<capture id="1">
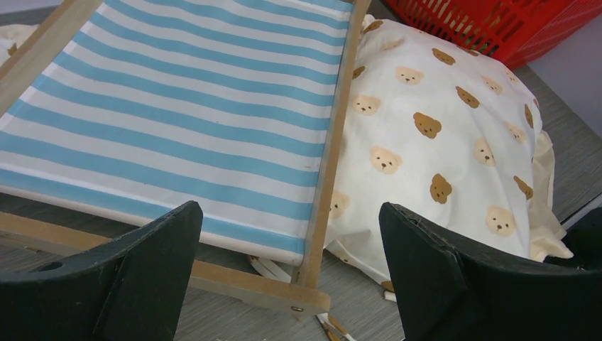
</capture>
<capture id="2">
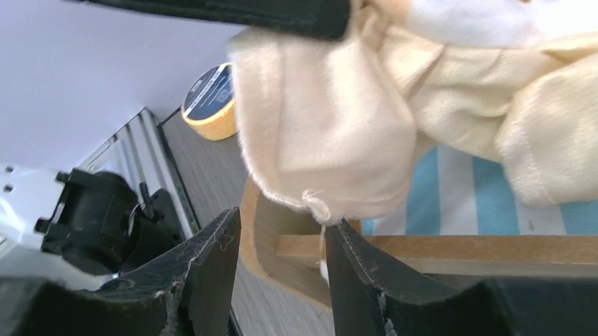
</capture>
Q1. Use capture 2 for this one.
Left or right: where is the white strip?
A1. Right.

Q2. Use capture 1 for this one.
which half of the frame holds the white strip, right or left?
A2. Left.

